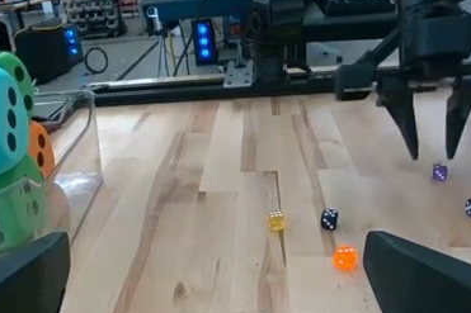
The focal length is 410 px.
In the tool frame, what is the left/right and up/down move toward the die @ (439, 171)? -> 25.6 centimeters right; 8.6 centimeters down
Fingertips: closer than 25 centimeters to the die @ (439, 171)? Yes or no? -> no
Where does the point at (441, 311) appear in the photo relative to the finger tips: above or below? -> below
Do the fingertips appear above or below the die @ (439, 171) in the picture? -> below
